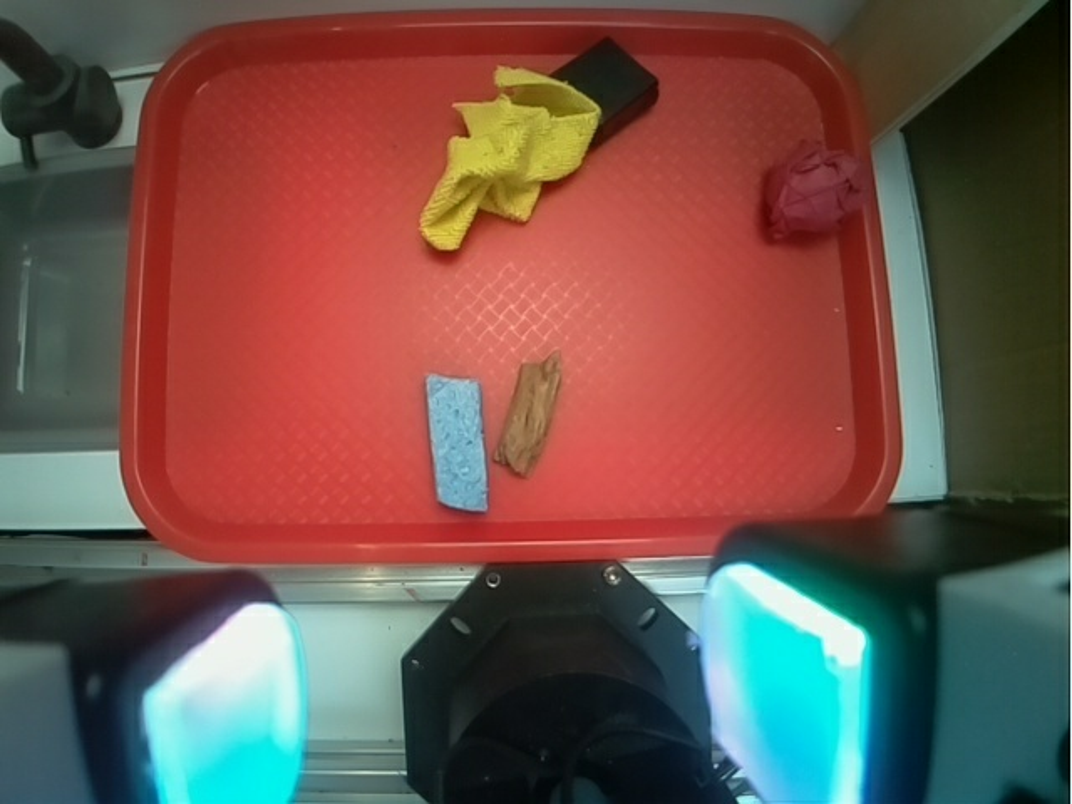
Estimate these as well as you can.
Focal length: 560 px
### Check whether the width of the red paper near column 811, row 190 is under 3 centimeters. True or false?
False

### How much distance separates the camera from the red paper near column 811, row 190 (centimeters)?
27.5

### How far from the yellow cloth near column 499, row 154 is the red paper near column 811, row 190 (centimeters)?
16.1

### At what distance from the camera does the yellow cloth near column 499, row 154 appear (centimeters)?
27.7

